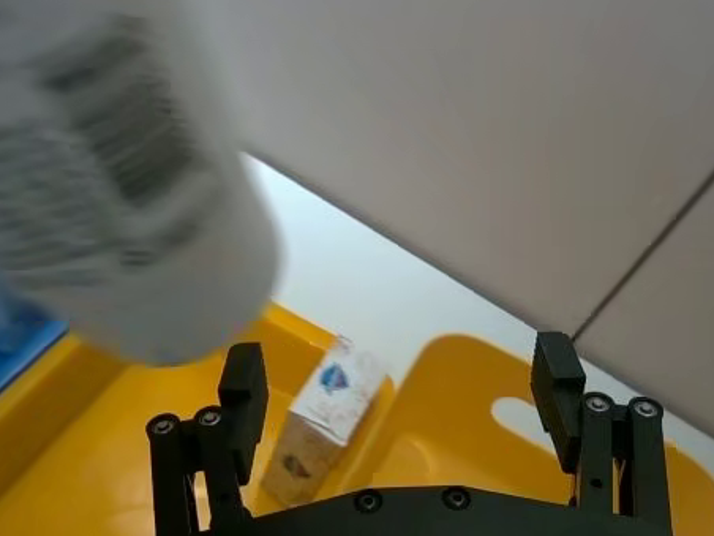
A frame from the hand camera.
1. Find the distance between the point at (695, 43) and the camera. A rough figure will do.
14 in
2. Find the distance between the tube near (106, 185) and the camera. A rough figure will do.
4 in
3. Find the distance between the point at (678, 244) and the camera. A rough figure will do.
17 in
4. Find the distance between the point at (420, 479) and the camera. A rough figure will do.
16 in
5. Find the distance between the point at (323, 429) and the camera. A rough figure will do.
13 in
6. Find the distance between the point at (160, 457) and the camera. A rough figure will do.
6 in
